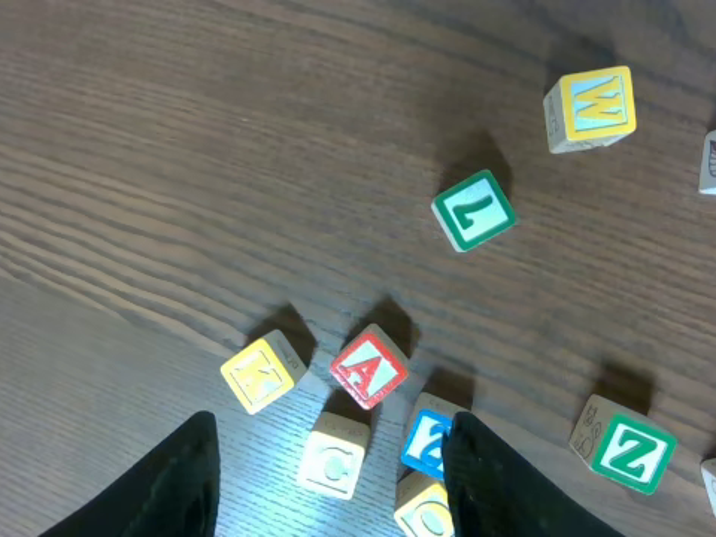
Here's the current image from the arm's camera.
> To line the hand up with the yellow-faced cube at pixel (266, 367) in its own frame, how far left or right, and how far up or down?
To center the yellow-faced cube at pixel (266, 367) on the tool axis, the gripper moves 1.2 in left and 3.3 in down.
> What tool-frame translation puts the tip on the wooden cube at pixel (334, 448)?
0.2 in right, 4.6 in down and 4.3 in forward from the fingertips.
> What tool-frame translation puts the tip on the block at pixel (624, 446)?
5.4 in right, 3.9 in down and 3.6 in forward from the fingertips.
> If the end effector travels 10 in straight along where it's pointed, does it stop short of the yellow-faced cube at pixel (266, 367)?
nope
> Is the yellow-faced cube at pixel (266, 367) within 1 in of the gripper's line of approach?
nope
